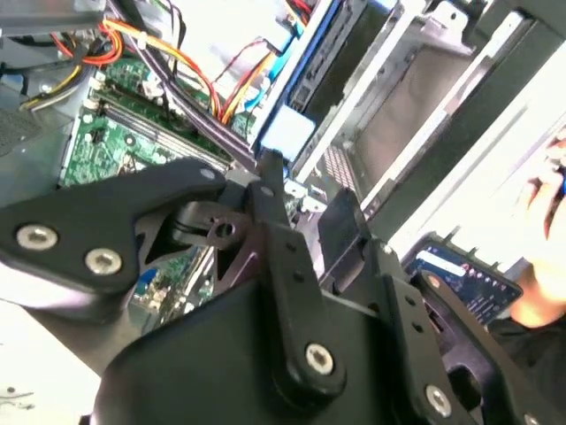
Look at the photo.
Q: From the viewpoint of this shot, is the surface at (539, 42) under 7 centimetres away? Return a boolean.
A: False
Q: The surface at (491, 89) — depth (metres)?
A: 0.168
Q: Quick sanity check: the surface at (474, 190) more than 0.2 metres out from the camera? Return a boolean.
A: True
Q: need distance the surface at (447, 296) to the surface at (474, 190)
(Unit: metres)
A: 0.321
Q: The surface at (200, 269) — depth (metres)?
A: 0.341
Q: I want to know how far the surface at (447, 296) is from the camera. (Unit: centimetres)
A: 11.3
